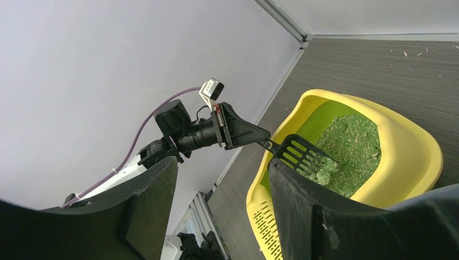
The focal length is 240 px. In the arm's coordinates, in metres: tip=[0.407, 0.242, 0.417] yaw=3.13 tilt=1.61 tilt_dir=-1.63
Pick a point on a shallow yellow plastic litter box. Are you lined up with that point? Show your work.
Shallow yellow plastic litter box: at (405, 175)
Going straight down, the gripper lands: below the image
Offset right in the image: about 0.050 m
Offset up in the image: about 0.083 m
Image right, in the arm's axes = (cos(yaw), sin(yaw)) = (cos(3.13), sin(3.13)) = (-1.000, 0.012)
Image up, in the arm's axes = (-sin(yaw), cos(yaw)) = (-0.012, -1.000)
Move = offset right * image right + offset up * image up = 0.050 * (-1.000, 0.012) + 0.083 * (-0.012, -1.000) = (-0.051, -0.082) m
Target = tip + move = (0.407, 0.242) + (-0.051, -0.082) = (0.356, 0.160) m
Length of the move = sqrt((-0.051)^2 + (-0.082)^2) = 0.097 m
Lined up (within 0.02 m)? 0.097 >= 0.02, so no
